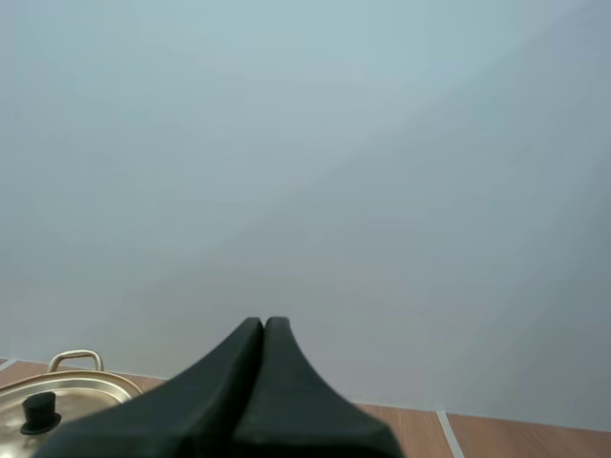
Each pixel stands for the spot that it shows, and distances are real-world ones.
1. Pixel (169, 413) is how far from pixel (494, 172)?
46 centimetres
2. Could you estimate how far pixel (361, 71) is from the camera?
42 centimetres
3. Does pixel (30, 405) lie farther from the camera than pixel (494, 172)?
nope
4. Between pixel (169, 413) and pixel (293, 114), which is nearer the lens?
pixel (169, 413)
